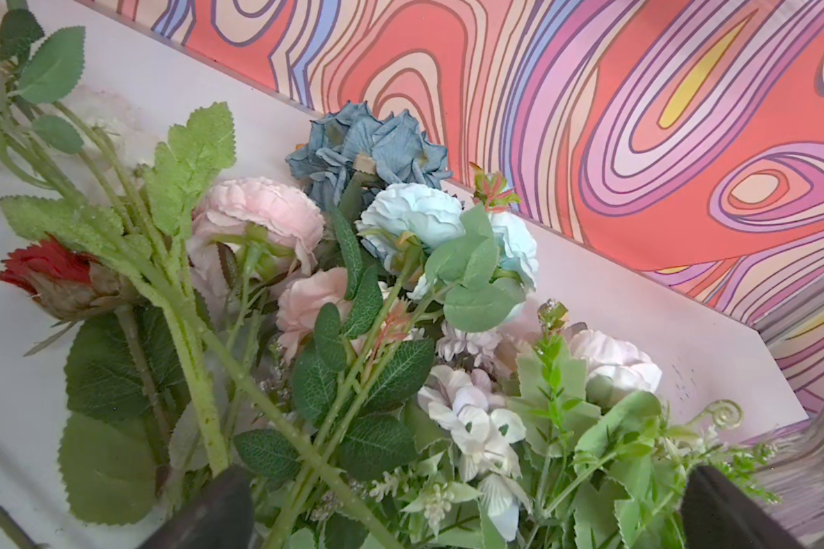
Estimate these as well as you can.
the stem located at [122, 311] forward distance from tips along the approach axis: 14.5 centimetres
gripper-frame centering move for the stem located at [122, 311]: 18.1 centimetres to the left and 5.9 centimetres down
